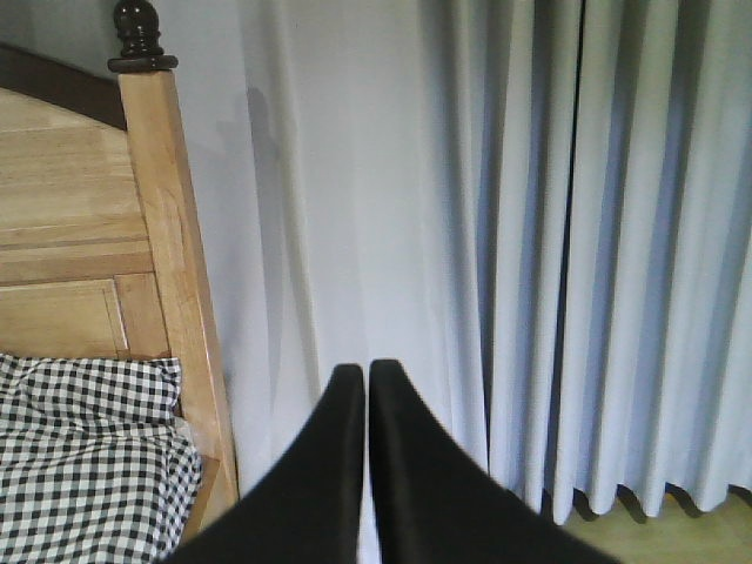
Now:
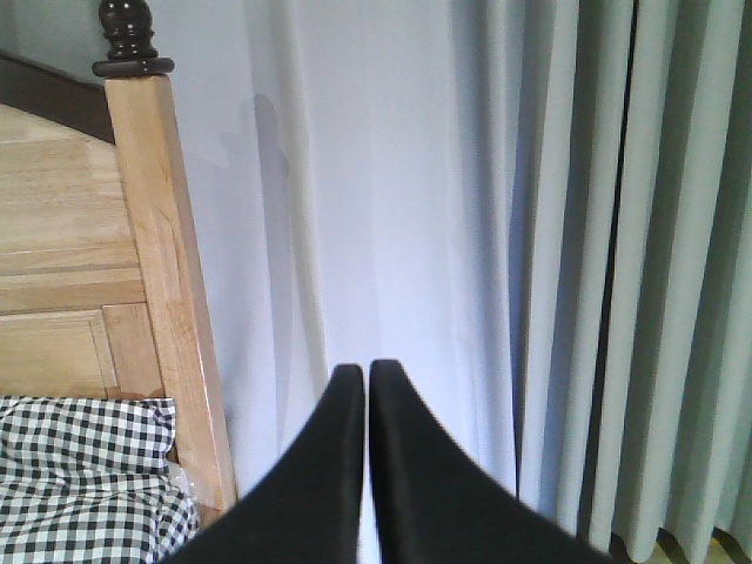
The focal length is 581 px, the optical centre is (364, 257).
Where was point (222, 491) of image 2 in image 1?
[222, 443]
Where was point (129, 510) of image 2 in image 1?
[143, 449]
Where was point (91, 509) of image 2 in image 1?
[109, 448]
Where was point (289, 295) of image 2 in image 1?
[280, 268]
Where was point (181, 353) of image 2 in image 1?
[185, 317]
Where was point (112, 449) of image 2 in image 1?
[124, 402]
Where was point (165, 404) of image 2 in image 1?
[170, 363]
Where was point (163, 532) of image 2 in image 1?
[172, 471]
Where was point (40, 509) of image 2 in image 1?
[64, 448]
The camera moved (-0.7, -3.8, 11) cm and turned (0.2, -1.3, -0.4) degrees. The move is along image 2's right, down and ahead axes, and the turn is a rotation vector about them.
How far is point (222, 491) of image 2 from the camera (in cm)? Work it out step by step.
In image 1: (222, 443)
Lens distortion: small
Corrected for the turn = (222, 443) rotated by (-0.2, 1.3, 0.4) degrees = (234, 443)
Disparity in y = 443 - 491 = -48 px
Pixels from centre = 443 - 257 = 186 px
Depth = (focal length * move down - pixels from centre * move ahead) / disparity = (581 * (-3.8) - 186 * 11) / (-48) = (-2207.8 - 2046) / (-48) = -4253.8 / (-48) = 88.6 cm
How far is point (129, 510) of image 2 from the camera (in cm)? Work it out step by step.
In image 1: (143, 449)
Lens distortion: small
Corrected for the turn = (143, 449) rotated by (-0.2, 1.3, 0.4) degrees = (156, 448)
Disparity in y = 448 - 510 = -62 px
Pixels from centre = 448 - 257 = 191 px
Depth = (focal length * move down - pixels from centre * move ahead) / disparity = (581 * (-3.8) - 191 * 11) / (-62) = (-2207.8 - 2101) / (-62) = -4308.8 / (-62) = 69.5 cm
